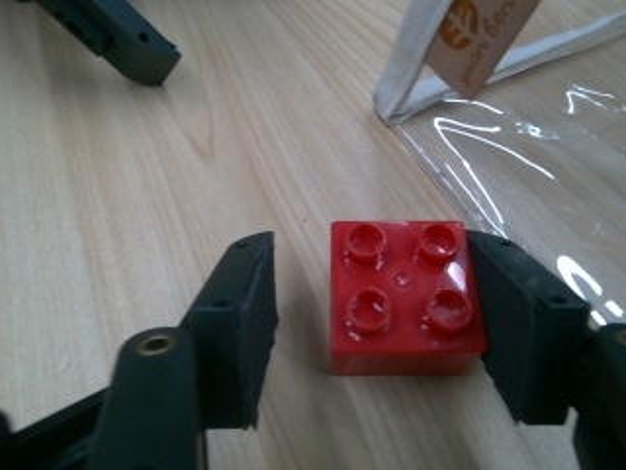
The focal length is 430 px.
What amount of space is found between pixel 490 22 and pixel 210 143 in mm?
88

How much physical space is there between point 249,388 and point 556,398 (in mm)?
49

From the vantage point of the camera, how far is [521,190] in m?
0.124

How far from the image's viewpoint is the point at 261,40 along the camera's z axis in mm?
168

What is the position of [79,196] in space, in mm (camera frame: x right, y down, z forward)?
(-70, -11, 130)

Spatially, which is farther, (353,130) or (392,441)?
(353,130)

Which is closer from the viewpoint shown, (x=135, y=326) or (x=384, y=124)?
(x=135, y=326)

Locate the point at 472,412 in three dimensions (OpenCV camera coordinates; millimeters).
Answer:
(36, 40, 94)

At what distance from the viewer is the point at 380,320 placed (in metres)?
0.078

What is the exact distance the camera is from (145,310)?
11.1 cm

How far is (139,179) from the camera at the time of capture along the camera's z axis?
0.133 m

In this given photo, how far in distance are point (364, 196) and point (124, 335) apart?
0.075 m

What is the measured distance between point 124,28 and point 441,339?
4.91 inches

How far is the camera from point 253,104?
0.149 metres

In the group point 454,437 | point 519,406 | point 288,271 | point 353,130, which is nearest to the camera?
point 519,406

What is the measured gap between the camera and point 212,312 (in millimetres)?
65

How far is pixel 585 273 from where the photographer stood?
0.109 m

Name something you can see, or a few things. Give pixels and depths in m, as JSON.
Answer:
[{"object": "red brick", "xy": [405, 294], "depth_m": 0.082}, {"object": "worktop", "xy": [44, 187], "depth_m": 0.133}]
